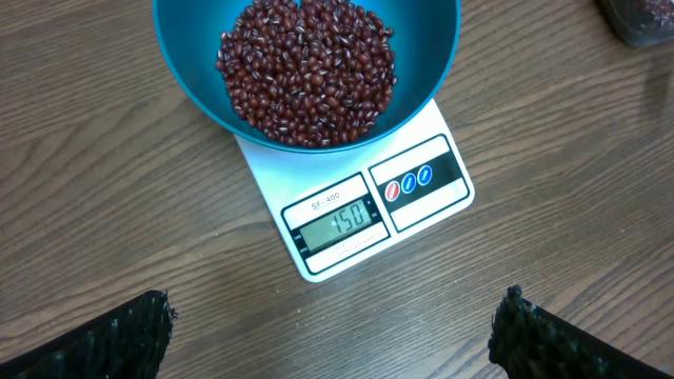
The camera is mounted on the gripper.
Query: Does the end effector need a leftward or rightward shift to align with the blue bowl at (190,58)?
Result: My answer: left.
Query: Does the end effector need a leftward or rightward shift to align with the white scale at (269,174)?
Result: My answer: left.
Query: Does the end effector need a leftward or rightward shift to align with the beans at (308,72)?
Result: My answer: left.
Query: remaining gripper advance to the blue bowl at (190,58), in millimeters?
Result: About 144 millimeters, forward only.
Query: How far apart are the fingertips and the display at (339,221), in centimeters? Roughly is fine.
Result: About 17 centimeters straight-line.
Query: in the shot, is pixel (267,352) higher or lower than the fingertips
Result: Pixel (267,352) is lower in the shot.
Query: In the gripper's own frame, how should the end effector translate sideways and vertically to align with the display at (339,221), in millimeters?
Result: It's 2 millimeters right and 63 millimeters down.
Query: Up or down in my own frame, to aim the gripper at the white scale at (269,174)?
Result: It's down in the gripper's frame.
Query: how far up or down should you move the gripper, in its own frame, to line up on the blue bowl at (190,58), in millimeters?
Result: Shift 54 millimeters up.
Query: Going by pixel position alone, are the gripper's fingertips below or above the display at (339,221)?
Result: The gripper's fingertips appear below the display at (339,221) in the photo.
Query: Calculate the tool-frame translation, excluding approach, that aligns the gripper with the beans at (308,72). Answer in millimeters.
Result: It's 19 millimeters left and 44 millimeters up in the gripper's frame.
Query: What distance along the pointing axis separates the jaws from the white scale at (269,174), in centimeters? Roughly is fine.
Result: Looks like 16 centimeters.
